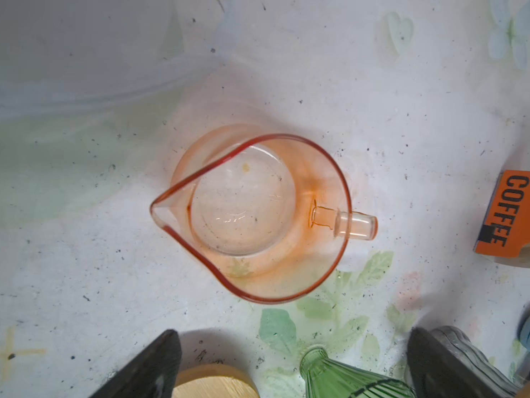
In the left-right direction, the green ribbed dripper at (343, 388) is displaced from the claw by 34 millimetres right.
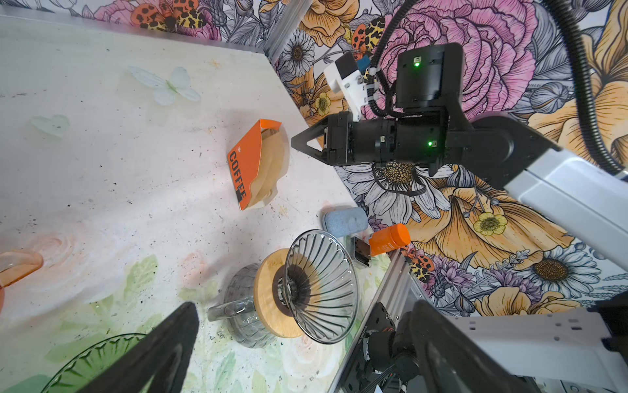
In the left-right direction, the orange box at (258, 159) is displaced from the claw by 74 millimetres left.
